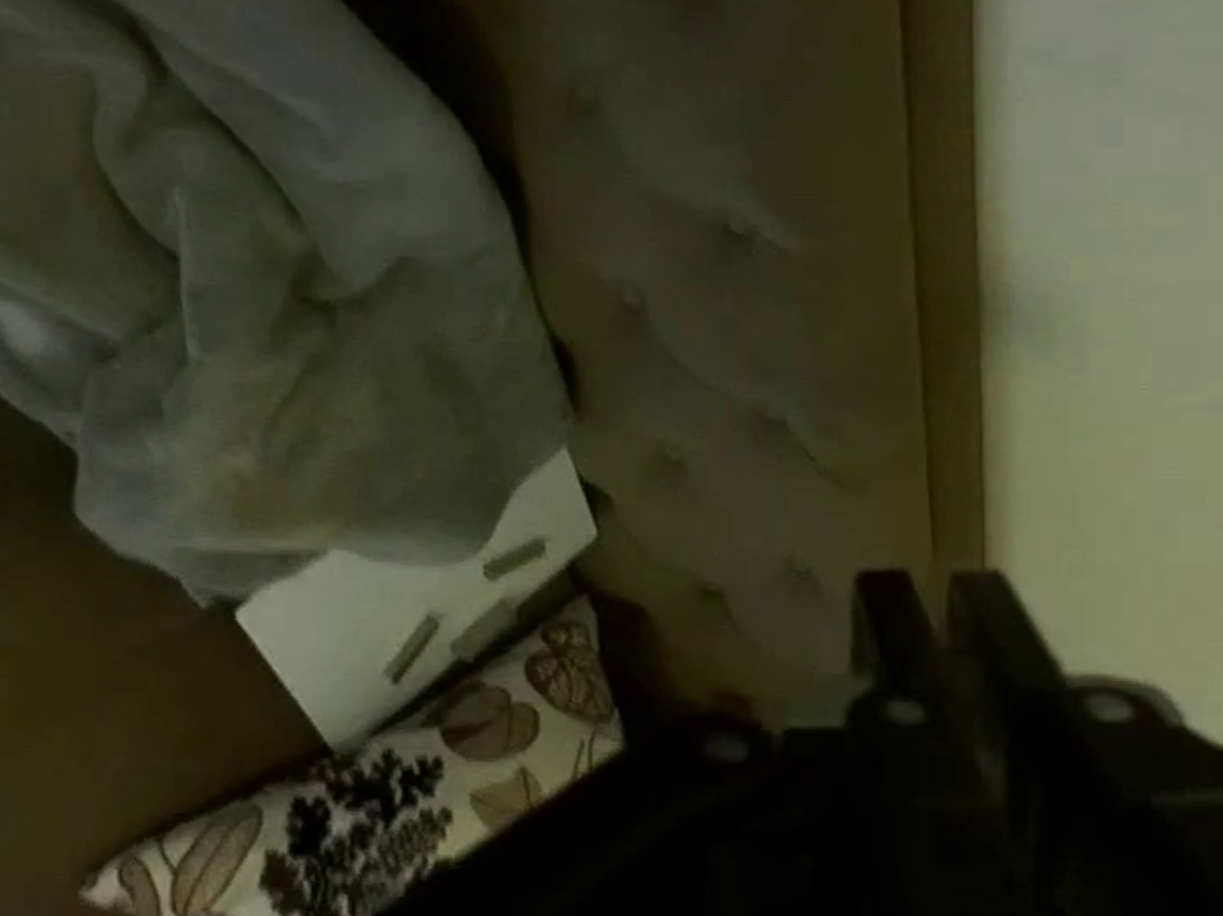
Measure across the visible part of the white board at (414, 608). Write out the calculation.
True span ≈ 31.2 cm
Opposite edges: (280, 680), (591, 515)
Span in pixels = sqrt((591 - 280)^2 + (680 - 515)^2) = 352 px
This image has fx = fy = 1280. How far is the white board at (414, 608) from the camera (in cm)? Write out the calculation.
Depth = focal length * true span / span in pixels = 1280 * 31.2 / 352 = 113.5 cm
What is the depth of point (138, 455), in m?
0.765
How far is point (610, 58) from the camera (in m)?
0.826
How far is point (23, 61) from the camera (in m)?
0.696
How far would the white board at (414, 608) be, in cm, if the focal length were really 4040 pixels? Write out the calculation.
Depth = focal length * true span / span in pixels = 4040 * 31.2 / 352 = 358.1 cm
